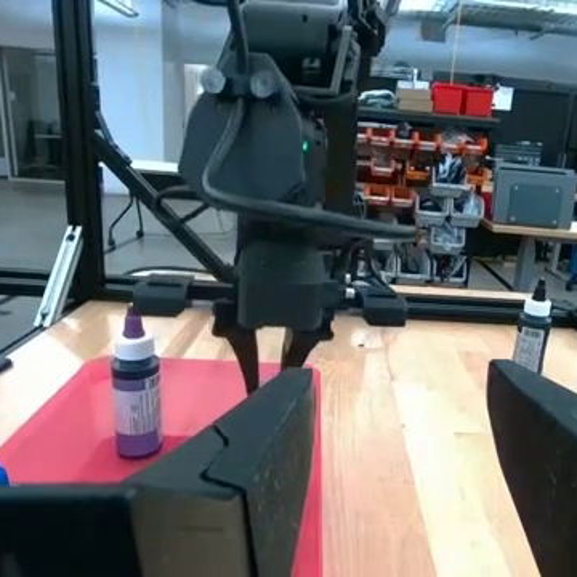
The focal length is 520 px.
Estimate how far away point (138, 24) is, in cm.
424.8
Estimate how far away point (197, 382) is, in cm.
43.1
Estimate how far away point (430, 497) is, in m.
0.388
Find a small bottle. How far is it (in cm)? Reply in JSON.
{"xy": [135, 363], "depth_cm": 38.0}
